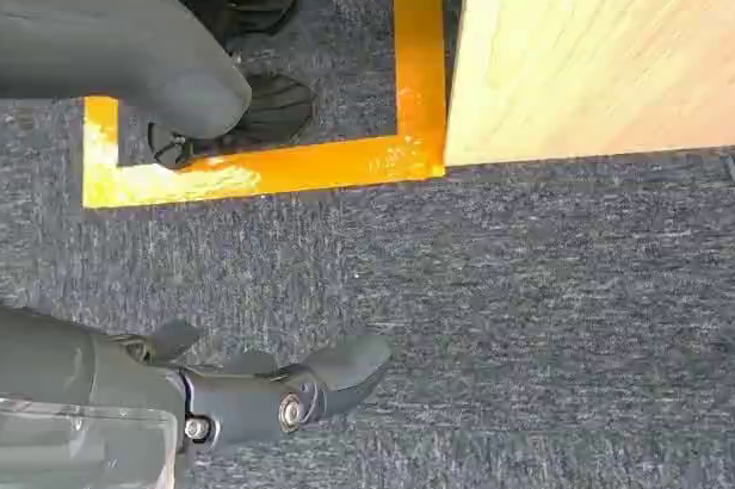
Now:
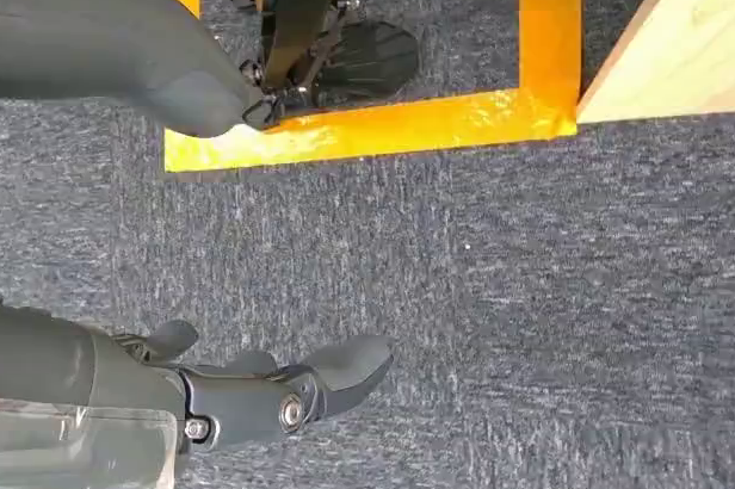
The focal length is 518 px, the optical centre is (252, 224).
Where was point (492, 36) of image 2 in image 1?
[373, 89]
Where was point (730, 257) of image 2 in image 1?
[567, 281]
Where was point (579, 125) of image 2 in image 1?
[446, 168]
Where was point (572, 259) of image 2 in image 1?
[444, 285]
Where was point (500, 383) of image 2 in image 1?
[387, 401]
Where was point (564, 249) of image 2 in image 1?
[438, 277]
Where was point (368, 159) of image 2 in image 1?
[269, 196]
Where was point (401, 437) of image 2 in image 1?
[300, 457]
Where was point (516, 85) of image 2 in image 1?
[394, 132]
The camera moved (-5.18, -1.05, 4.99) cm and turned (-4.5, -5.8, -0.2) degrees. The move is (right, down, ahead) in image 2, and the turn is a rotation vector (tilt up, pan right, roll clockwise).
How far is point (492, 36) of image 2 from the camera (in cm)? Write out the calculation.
Same point in image 1: (373, 89)
Lens distortion: small
Corrected for the turn = (373, 89) rotated by (4.5, 5.8, 0.2) degrees = (434, 40)
Shift in x = 434 - 492 = -58 px
Pixels from centre = 434 - 252 = 182 px
Depth = (focal length × move right - pixels from centre × move ahead) / shift = (518 × (-5.18) - 182 × 4.99) / (-58) = (-2683.24 - 908.18) / (-58) = -3591.42 / (-58) = 61.9 cm
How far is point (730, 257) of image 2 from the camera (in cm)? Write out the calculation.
Same point in image 1: (567, 281)
Lens distortion: small
Corrected for the turn = (567, 281) rotated by (4.5, 5.8, 0.2) degrees = (641, 244)
Shift in x = 641 - 730 = -89 px
Pixels from centre = 641 - 252 = 389 px
Depth = (focal length × move right - pixels from centre × move ahead) / shift = (518 × (-5.18) - 389 × 4.99) / (-89) = (-2683.24 - 1941.11) / (-89) = -4624.35 / (-89) = 52.0 cm
